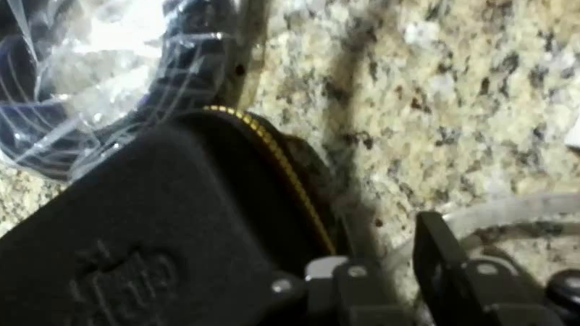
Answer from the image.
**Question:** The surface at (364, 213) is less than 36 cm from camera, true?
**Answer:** yes

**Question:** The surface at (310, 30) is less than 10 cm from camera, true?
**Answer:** no

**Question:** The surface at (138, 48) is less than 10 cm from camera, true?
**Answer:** no

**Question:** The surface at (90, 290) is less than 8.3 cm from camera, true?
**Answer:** no

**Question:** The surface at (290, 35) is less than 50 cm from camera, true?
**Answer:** yes

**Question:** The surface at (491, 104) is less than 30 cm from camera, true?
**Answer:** yes

